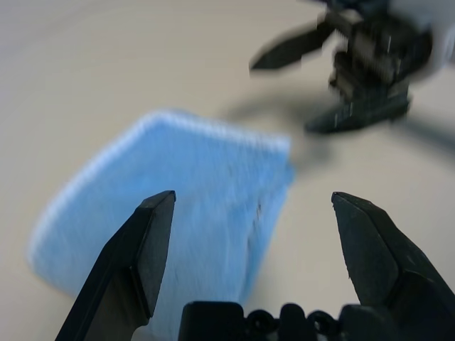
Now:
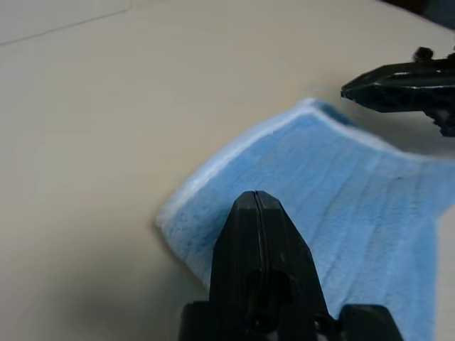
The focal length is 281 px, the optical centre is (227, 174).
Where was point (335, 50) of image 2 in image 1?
[216, 49]
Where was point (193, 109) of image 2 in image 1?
[78, 141]
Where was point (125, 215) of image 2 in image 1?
[19, 253]
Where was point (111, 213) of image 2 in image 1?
[7, 254]
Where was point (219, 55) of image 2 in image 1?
[102, 80]
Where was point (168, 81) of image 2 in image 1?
[53, 118]
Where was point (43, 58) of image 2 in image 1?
out of view
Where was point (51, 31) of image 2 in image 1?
out of view
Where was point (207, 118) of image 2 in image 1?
[92, 147]
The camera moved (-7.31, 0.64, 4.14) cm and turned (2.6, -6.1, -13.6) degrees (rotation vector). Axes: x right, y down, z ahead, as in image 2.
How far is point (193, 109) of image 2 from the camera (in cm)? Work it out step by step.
Same point in image 1: (78, 141)
Lens distortion: small
With the camera's turn undone = (78, 141) rotated by (-2.6, 6.1, 13.6) degrees = (125, 126)
Shift in x = 125 - 193 = -68 px
Pixels from centre = 125 - 227 = -102 px
Depth = (focal length × move right - pixels from centre × move ahead) / shift = (281 × (-7.31) - (-102) × 4.14) / (-68) = (-2054.11 - (-422.28)) / (-68) = -1631.83 / (-68) = 24.0 cm
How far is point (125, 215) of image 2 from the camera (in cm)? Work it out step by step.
Same point in image 1: (19, 253)
Lens distortion: small
With the camera's turn undone = (19, 253) rotated by (-2.6, 6.1, 13.6) degrees = (47, 216)
Shift in x = 47 - 125 = -78 px
Pixels from centre = 47 - 227 = -180 px
Depth = (focal length × move right - pixels from centre × move ahead) / shift = (281 × (-7.31) - (-180) × 4.14) / (-78) = (-2054.11 - (-745.2)) / (-78) = -1308.91 / (-78) = 16.8 cm
